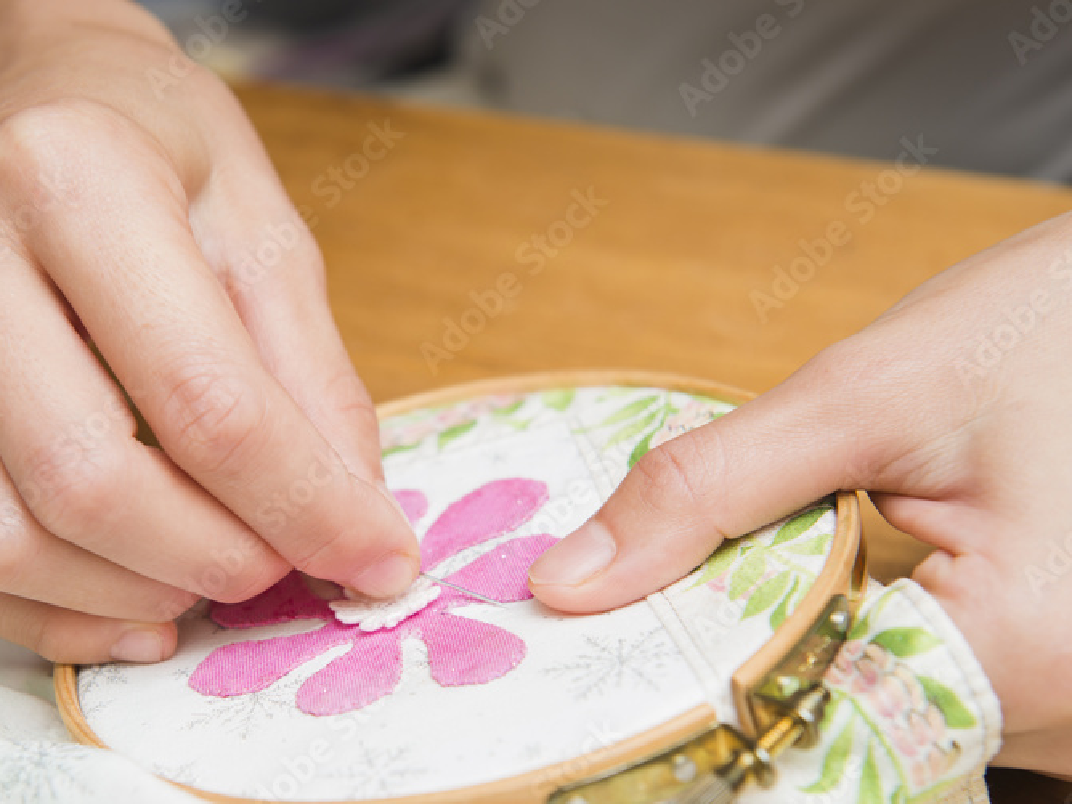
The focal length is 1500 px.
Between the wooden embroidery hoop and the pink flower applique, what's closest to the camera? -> the wooden embroidery hoop
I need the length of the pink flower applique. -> 7.6 cm
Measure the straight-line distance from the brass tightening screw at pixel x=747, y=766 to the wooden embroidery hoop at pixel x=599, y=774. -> 2.4 cm
